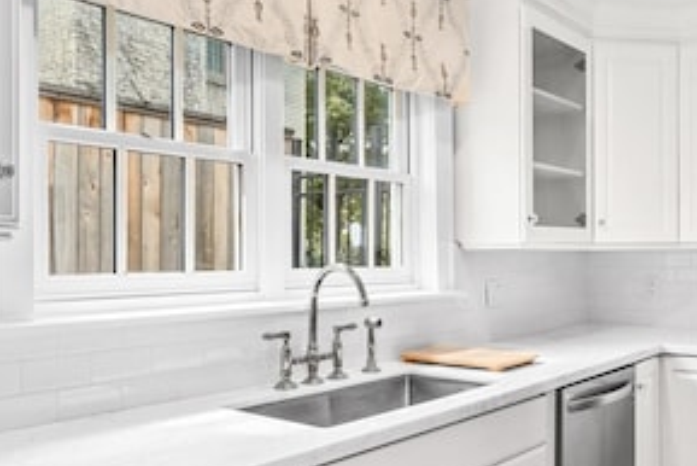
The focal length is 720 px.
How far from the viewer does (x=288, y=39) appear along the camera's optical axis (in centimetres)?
224

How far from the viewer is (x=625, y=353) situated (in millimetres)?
2628

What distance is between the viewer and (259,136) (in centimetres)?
236

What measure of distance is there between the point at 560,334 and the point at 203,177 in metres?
1.90

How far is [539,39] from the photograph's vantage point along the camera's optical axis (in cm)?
289

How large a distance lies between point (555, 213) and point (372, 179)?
0.80m

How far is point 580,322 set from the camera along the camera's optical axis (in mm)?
3727

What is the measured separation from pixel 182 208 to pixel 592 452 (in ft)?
5.16

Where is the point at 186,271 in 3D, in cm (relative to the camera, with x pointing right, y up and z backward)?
(-46, -12, -225)

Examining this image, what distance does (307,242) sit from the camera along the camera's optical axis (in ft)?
8.43

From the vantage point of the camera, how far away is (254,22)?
2.15 meters

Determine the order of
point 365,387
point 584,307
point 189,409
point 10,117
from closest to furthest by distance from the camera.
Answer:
point 10,117 → point 189,409 → point 365,387 → point 584,307

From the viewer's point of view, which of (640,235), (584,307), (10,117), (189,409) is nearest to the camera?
(10,117)

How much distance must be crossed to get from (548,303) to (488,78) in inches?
48.5

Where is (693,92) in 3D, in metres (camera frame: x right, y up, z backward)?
(1.58, 0.65, -3.13)

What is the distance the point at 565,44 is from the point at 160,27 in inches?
65.9

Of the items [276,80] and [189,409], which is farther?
[276,80]

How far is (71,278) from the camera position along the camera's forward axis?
201 cm

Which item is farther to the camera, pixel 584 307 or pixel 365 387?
pixel 584 307

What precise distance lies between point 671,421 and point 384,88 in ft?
5.89

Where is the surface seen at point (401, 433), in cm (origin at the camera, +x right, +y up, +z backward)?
(13, -47, -168)

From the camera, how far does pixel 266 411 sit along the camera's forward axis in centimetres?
200

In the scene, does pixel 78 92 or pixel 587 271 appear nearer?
pixel 78 92
